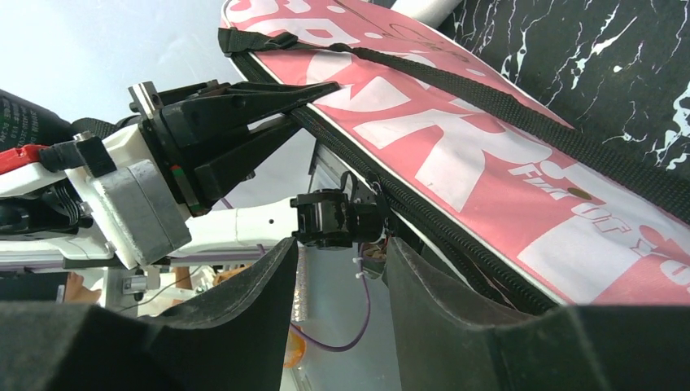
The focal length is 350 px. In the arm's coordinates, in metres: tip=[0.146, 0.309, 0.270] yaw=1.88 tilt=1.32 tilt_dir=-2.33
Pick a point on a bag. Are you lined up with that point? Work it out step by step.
Bag: pixel (547, 235)
Where the gripper would land, going straight down: (430, 247)
Gap right in the image ≈ 0.038 m
Gap up in the image ≈ 0.005 m
Image right, in the arm's axes = (cos(yaw), sin(yaw)) = (cos(1.88), sin(1.88)) = (-0.304, 0.953)
Image up, in the arm's axes = (-sin(yaw), cos(yaw)) = (-0.953, -0.304)
Move = gap right × image right + gap up × image up = 0.038 × (-0.304, 0.953) + 0.005 × (-0.953, -0.304) = (-0.016, 0.035) m
Target = tip + move = (0.146, 0.309) + (-0.016, 0.035) = (0.130, 0.344) m
Distance to move = √((-0.016)² + 0.035²) = 0.038 m
Lined up (within 0.02 m)? 0.038 ≥ 0.02, so no
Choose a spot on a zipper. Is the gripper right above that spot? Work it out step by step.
Zipper: pixel (482, 268)
Where the gripper would land, going straight down: (430, 247)
Gap right in the image ≈ 0.023 m
Gap up in the image ≈ -0.010 m
Image right, in the arm's axes = (cos(yaw), sin(yaw)) = (cos(1.88), sin(1.88)) = (-0.304, 0.953)
Image up, in the arm's axes = (-sin(yaw), cos(yaw)) = (-0.953, -0.304)
Move = gap right × image right + gap up × image up = 0.023 × (-0.304, 0.953) + (-0.010) × (-0.953, -0.304) = (0.003, 0.025) m
Target = tip + move = (0.146, 0.309) + (0.003, 0.025) = (0.149, 0.334) m
Distance to move = √(0.003² + 0.025²) = 0.025 m
Lined up (within 0.02 m)? 0.025 ≥ 0.02, so no
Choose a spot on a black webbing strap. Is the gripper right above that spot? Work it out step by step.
Black webbing strap: pixel (473, 93)
Where the gripper would land, going straight down: (430, 247)
Gap right in the image ≈ -0.021 m, ignoring height (the point only appears right of the landing spot because of the viewpoint)
Gap up in the image ≈ 0.101 m
Image right, in the arm's axes = (cos(yaw), sin(yaw)) = (cos(1.88), sin(1.88)) = (-0.304, 0.953)
Image up, in the arm's axes = (-sin(yaw), cos(yaw)) = (-0.953, -0.304)
Move = gap right × image right + gap up × image up = -0.021 × (-0.304, 0.953) + 0.101 × (-0.953, -0.304) = (-0.090, -0.051) m
Target = tip + move = (0.146, 0.309) + (-0.090, -0.051) = (0.056, 0.258) m
Distance to move = √((-0.090)² + (-0.051)²) = 0.103 m
Lined up (within 0.02 m)? 0.103 ≥ 0.02, so no
